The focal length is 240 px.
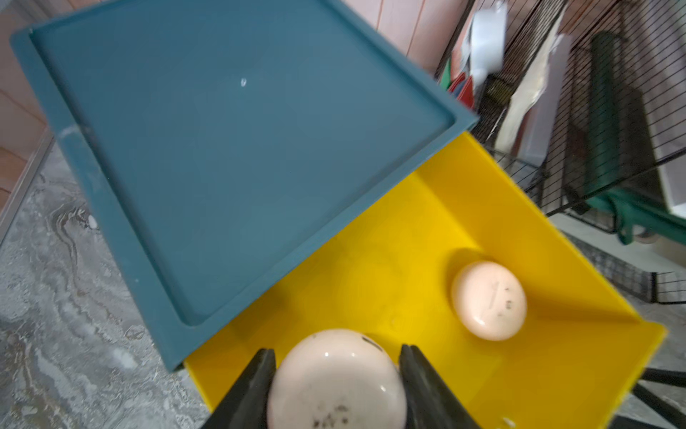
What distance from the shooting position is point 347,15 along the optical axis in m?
0.16

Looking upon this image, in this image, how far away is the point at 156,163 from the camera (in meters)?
0.12

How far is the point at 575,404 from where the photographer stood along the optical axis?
0.11m

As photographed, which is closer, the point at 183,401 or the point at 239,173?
the point at 239,173

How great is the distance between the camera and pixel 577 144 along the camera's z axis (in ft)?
1.03

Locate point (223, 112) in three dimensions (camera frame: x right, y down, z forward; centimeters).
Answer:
(-6.1, -5.4, 12.9)

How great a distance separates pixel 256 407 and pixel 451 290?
14.5 cm

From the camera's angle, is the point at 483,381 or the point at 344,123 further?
the point at 483,381

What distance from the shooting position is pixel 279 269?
0.10 metres

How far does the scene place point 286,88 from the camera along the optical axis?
0.14m

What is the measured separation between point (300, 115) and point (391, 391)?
123 mm

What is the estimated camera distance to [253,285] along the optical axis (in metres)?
0.10

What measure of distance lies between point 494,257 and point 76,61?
0.931 feet

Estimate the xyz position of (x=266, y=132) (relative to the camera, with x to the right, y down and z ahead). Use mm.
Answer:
(-37, -43, 127)

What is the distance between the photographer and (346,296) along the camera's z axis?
16.7 cm

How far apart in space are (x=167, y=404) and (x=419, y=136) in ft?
1.16

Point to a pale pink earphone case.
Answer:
(335, 386)

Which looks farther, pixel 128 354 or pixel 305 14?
pixel 128 354
